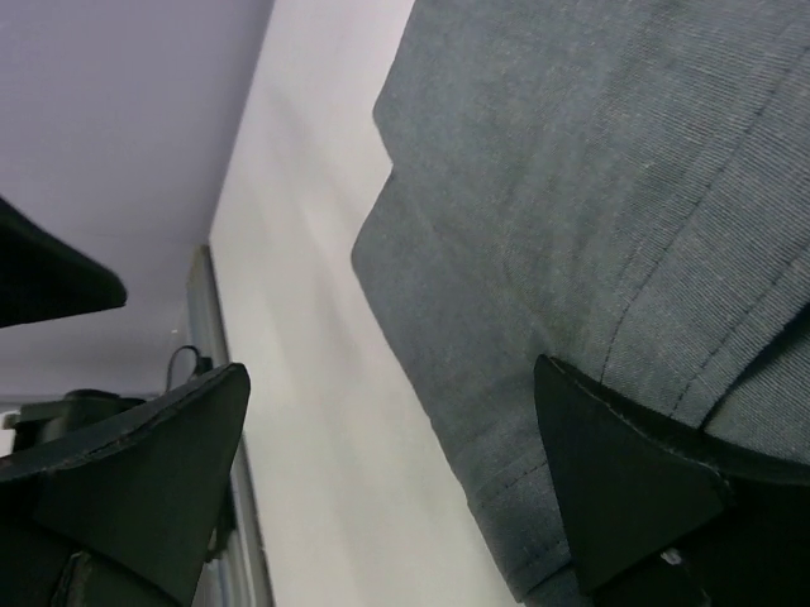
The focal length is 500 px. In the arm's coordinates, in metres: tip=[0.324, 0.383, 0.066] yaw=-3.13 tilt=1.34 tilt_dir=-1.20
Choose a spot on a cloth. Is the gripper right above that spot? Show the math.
Cloth: at (591, 205)
Spot straight below the gripper: (472, 378)
Gap right in the picture ≈ 0.060 m
Gap up in the picture ≈ 0.034 m
Picture right, in the arm's axes = (cos(yaw), sin(yaw)) = (cos(-3.13), sin(-3.13)) = (-1.000, -0.012)
Picture up, in the arm's axes = (-sin(yaw), cos(yaw)) = (0.012, -1.000)
Move = gap right × picture right + gap up × picture up = 0.060 × (-1.000, -0.012) + 0.034 × (0.012, -1.000) = (-0.060, -0.035) m
Target = tip + move = (0.324, 0.383) + (-0.060, -0.035) = (0.264, 0.348) m
Length of the move = √((-0.060)² + (-0.035)²) = 0.069 m
Lined up (within 0.02 m)? 0.069 ≥ 0.02, so no
